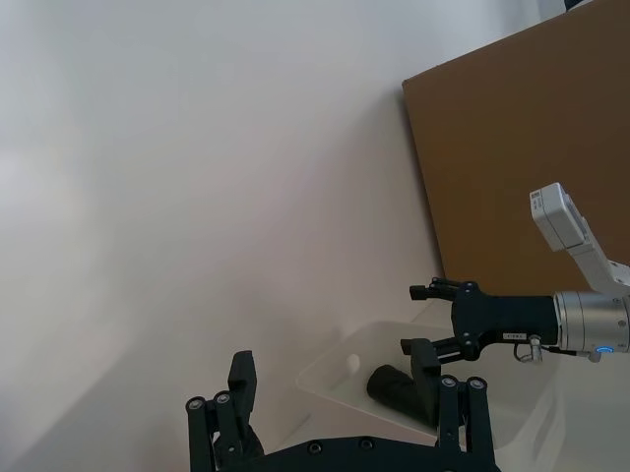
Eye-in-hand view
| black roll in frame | YES |
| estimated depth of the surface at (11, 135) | 390 millimetres |
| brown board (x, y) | (532, 147) |
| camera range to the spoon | Spoon not found |
